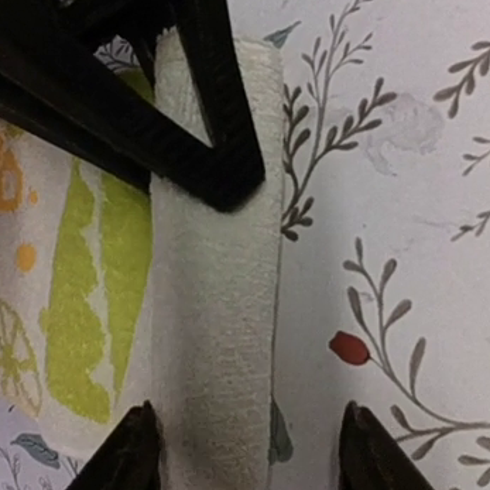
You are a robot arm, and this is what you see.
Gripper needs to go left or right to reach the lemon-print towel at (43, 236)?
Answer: left
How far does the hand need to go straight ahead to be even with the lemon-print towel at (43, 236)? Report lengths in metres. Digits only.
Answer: 0.075
